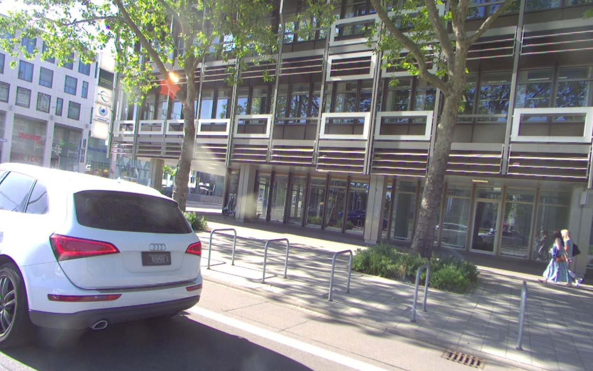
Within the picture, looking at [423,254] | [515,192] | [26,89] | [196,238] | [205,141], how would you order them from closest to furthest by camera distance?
[196,238], [423,254], [515,192], [205,141], [26,89]

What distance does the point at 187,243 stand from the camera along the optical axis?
389 centimetres

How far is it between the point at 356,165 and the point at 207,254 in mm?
12613

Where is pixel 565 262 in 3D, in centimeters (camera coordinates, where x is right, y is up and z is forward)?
(794, -220, 1120)

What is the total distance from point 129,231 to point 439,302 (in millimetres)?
6386

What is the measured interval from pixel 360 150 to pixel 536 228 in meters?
8.14

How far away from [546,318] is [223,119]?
19028mm

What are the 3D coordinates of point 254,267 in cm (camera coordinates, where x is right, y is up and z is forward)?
(-102, -193, 918)

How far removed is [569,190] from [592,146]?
10.9 feet

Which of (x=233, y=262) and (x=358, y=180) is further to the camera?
(x=358, y=180)

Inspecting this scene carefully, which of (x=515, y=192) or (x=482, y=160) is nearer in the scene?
(x=482, y=160)

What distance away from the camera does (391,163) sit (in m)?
16.5

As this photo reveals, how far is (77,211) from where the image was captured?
327 centimetres

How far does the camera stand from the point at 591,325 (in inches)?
284

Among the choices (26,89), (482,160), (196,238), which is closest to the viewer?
(196,238)

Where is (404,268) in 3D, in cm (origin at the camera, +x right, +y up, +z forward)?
(274, -203, 953)

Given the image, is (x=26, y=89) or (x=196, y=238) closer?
(x=196, y=238)

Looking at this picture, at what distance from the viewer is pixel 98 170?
6571cm

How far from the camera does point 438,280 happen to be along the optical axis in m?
9.14

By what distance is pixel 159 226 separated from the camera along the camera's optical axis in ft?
12.6

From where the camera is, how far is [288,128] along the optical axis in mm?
19354

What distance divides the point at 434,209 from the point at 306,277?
14.2 feet

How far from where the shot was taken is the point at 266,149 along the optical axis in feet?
61.1
